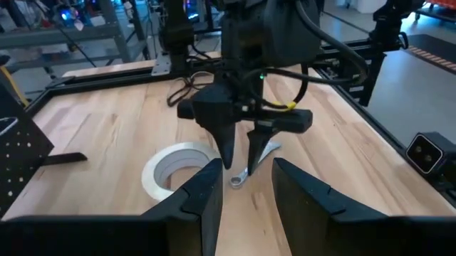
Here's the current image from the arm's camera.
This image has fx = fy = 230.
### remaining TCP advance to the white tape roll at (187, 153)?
About 23.2 cm along the axis.

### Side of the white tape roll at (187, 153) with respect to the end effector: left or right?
I'm going with left.

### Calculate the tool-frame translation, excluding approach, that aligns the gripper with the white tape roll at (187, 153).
Move the gripper 7.7 cm left and 10.4 cm down.

